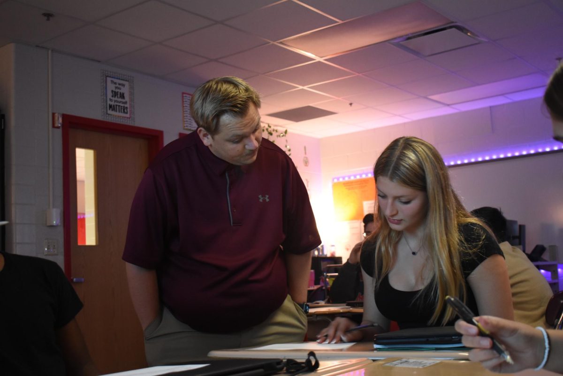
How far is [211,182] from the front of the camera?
2078 mm

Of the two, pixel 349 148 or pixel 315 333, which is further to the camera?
pixel 349 148

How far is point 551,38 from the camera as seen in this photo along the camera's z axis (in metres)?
5.48

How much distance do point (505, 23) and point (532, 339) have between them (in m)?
4.53

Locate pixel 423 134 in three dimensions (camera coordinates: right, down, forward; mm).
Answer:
(1910, -717, 8289)

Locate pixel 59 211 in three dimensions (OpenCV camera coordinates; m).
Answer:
(-1.76, 0.19, 4.89)

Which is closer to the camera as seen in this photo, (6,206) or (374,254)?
(374,254)

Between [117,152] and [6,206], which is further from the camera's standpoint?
[117,152]

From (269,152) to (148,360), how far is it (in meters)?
0.82

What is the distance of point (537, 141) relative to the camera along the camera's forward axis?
7.40 meters

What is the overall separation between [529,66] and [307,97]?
234 centimetres

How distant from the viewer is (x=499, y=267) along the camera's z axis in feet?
6.28

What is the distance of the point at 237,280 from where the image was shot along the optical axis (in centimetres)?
194

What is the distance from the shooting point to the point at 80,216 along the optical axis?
530 centimetres

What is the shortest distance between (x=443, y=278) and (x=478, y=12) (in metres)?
3.51

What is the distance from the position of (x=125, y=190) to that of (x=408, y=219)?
4106 mm

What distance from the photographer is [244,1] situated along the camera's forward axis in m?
4.28

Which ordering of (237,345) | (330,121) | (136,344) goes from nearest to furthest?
(237,345) < (136,344) < (330,121)

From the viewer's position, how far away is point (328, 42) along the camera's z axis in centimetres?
522

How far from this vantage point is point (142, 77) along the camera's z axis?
5.82 metres

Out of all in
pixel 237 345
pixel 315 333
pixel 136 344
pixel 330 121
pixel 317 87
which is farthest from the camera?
pixel 330 121

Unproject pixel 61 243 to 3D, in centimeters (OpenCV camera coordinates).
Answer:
(-176, 45, 494)

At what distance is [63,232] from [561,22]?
4431 millimetres
